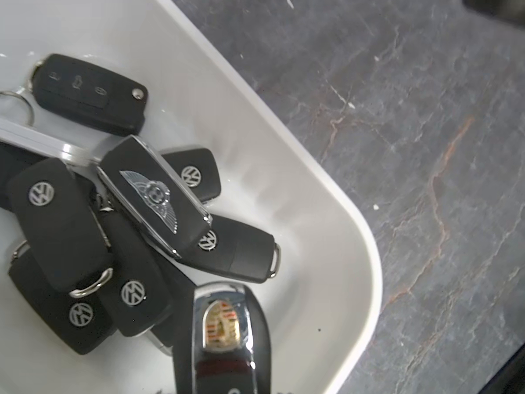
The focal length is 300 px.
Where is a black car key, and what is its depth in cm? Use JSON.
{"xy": [76, 89], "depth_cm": 17.5}
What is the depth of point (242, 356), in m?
0.08
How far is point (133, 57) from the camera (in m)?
0.19
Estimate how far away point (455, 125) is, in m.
0.25
